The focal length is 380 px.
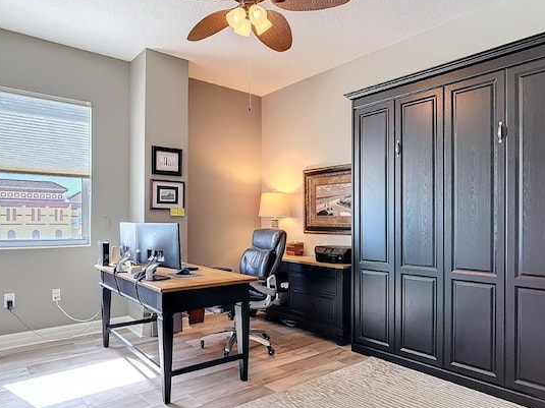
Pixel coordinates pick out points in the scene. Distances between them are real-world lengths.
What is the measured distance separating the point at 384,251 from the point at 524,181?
110cm

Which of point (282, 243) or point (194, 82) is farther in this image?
point (194, 82)

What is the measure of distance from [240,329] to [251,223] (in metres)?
2.57

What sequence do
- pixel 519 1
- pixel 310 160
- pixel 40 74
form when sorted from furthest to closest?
pixel 310 160 > pixel 40 74 > pixel 519 1

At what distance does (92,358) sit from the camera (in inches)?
122

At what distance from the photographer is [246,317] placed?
2706 mm

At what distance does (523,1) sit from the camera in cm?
299

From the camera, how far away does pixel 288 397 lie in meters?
2.49

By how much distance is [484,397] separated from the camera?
255cm

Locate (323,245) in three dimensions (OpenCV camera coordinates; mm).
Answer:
(555, 461, 4229)

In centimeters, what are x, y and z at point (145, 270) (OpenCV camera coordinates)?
(-88, 46, 260)

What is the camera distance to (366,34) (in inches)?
142

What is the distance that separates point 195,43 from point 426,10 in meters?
2.06

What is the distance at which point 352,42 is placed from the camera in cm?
377

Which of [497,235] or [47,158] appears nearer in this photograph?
[497,235]

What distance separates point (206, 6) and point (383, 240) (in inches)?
93.6

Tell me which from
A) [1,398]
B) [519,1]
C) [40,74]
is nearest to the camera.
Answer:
[1,398]

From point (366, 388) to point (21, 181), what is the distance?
11.2 ft

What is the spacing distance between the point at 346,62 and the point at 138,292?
10.6ft

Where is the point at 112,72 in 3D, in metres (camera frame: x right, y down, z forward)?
(-1.70, -1.39, 4.04)

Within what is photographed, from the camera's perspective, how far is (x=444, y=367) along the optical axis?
9.20ft

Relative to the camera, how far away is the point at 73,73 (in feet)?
12.4

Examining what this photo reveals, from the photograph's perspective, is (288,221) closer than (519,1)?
No
